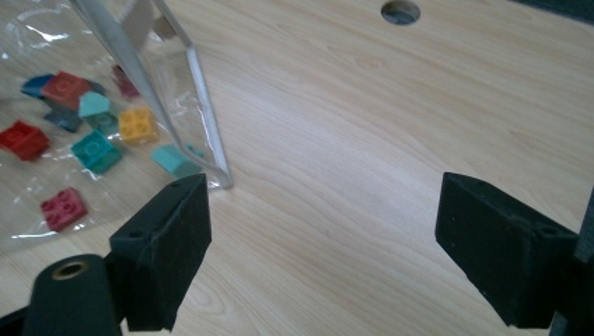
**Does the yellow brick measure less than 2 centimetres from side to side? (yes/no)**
no

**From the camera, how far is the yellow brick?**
31.1 centimetres

